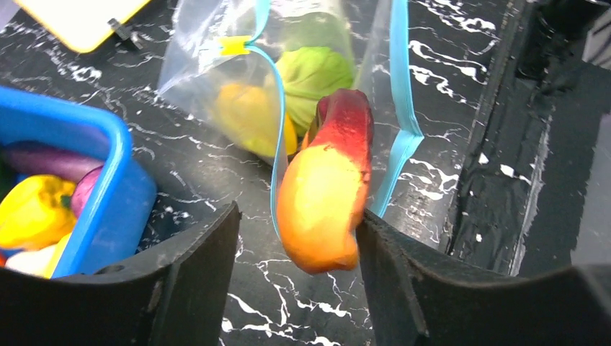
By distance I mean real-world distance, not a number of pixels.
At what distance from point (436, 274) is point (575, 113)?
444 mm

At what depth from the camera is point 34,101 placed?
284 millimetres

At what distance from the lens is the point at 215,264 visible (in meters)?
0.12

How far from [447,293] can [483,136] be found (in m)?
0.38

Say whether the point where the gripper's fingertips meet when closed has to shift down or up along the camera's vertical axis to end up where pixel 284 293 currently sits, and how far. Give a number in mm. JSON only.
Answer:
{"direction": "down", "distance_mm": 109}

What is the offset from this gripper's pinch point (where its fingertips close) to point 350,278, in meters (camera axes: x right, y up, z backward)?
(0.057, -0.093, -0.188)

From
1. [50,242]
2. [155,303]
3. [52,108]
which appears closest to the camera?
[155,303]

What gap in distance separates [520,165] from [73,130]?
0.49m

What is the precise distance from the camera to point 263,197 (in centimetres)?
37.2

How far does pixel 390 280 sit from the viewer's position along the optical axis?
0.305ft

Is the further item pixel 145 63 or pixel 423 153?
pixel 145 63

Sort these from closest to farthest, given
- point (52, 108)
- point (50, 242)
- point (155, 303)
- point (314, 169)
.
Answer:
point (155, 303)
point (314, 169)
point (52, 108)
point (50, 242)

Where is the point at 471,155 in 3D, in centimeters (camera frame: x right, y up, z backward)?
(20.5, 2.5, -37.0)

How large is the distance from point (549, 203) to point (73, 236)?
1.547 ft

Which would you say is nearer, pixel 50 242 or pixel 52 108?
pixel 52 108

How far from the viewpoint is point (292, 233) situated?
0.11 meters

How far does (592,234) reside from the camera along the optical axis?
0.33m

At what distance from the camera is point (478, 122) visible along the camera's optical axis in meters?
0.38

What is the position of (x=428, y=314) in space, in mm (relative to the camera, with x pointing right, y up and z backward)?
(27, -30, -66)

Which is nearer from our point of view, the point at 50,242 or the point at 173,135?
the point at 50,242

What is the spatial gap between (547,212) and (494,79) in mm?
175

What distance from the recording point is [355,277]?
1.108 feet

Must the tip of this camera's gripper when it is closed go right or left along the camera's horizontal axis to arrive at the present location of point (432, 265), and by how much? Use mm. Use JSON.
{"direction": "right", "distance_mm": 35}

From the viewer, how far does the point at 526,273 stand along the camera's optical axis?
0.33 metres

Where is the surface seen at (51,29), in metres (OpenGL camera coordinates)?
(-0.328, 0.194, -0.406)

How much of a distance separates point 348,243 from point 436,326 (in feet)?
0.17

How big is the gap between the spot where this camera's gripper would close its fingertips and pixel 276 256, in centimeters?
21.4
